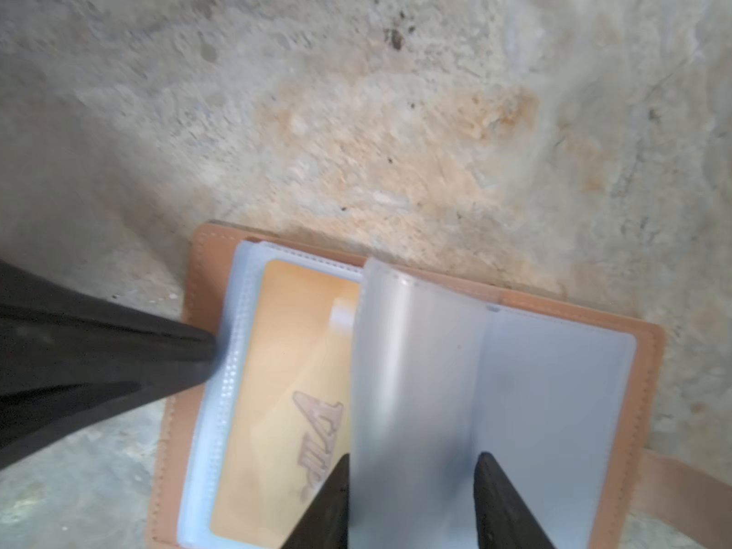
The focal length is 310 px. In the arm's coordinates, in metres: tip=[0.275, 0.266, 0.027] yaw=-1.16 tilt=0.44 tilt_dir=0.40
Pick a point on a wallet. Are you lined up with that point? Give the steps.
Wallet: pixel (599, 351)
Where the gripper would land: (407, 448)
Error right in the picture ≈ 0.066 m
Error up in the picture ≈ 0.032 m
Picture right, in the arm's axes = (cos(yaw), sin(yaw)) = (cos(-1.16), sin(-1.16)) = (0.399, -0.917)
Picture up, in the arm's axes = (-sin(yaw), cos(yaw)) = (0.917, 0.399)
Move = error right × picture right + error up × picture up = 0.066 × (0.399, -0.917) + 0.032 × (0.917, 0.399) = (0.056, -0.048) m
Goal = tip + move = (0.275, 0.266) + (0.056, -0.048) = (0.331, 0.218) m
Distance to move = √(0.056² + (-0.048)²) = 0.074 m
Lined up (within 0.02 m)? 0.074 ≥ 0.02, so no
